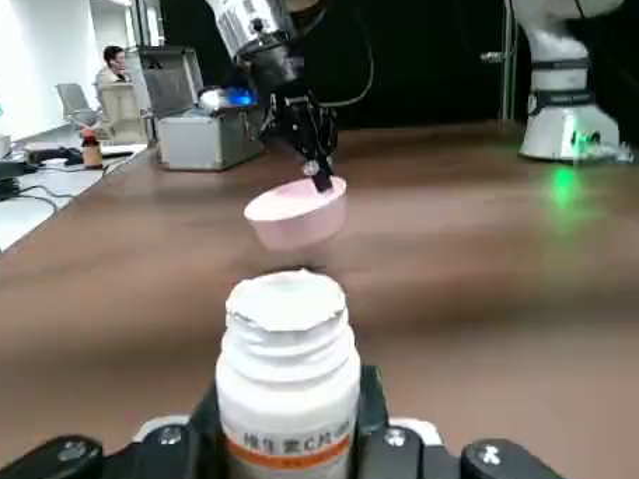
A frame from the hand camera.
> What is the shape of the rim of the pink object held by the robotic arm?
Round
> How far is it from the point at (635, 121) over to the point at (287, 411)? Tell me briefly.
~128.9 centimetres
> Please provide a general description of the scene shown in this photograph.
The photograph shows a brown tabletop in an indoor workspace, with a gripper in the foreground holding a white container that bears an orange stripe. Beyond it, a robotic arm holds a pink vessel above the table, and the base of another white robotic arm stands at the right with a green light. In the background at the left are a silver case, chairs and a seated person.
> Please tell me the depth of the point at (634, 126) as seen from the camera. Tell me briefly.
Roughly 116.0 centimetres from the viewpoint.
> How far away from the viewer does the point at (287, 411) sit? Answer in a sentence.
That's 11.4 centimetres.
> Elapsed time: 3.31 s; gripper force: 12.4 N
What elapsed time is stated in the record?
3.31 s
